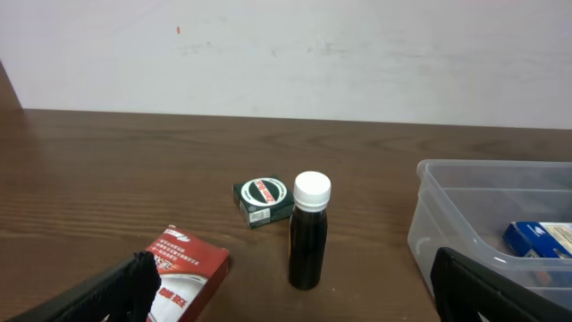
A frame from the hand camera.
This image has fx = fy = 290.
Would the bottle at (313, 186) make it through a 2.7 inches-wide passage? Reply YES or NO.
YES.

